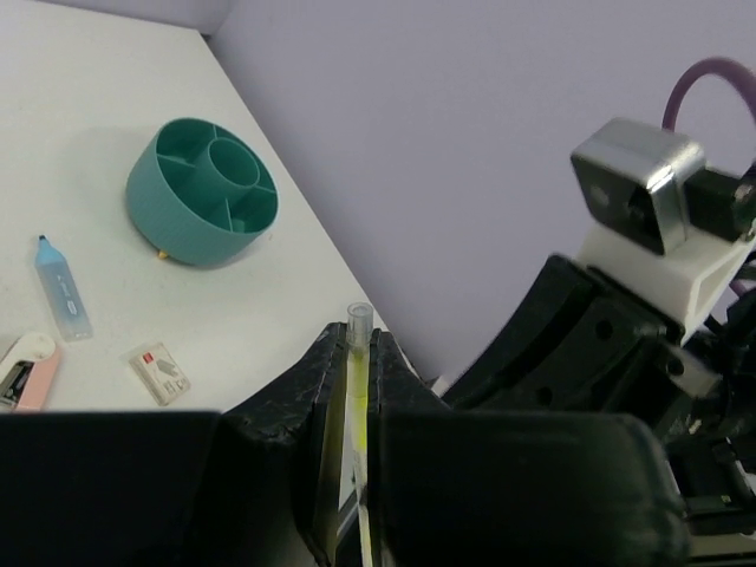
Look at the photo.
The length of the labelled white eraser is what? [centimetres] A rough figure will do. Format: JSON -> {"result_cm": 5}
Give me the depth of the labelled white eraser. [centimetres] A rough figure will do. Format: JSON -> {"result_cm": 44}
